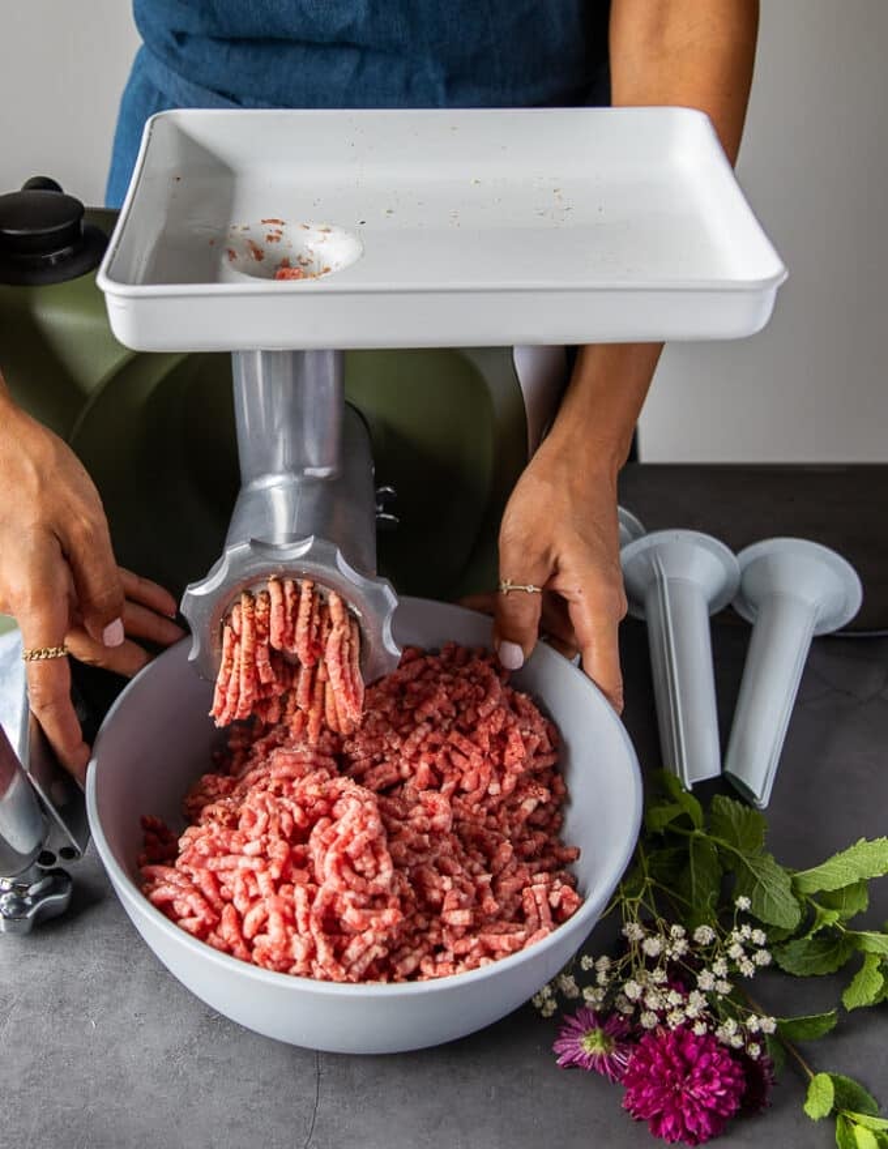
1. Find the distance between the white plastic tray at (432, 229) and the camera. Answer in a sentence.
The white plastic tray at (432, 229) is at a depth of 77.4 cm.
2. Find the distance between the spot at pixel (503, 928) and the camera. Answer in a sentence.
The spot at pixel (503, 928) is at a depth of 83.6 cm.
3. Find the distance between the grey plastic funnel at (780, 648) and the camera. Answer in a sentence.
The grey plastic funnel at (780, 648) is at a depth of 104.7 cm.
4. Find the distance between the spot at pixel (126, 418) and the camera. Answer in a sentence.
The spot at pixel (126, 418) is at a depth of 92.5 cm.
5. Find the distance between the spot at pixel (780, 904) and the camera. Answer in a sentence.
The spot at pixel (780, 904) is at a depth of 89.6 cm.
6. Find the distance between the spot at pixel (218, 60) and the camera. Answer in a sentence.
The spot at pixel (218, 60) is at a depth of 101.1 cm.
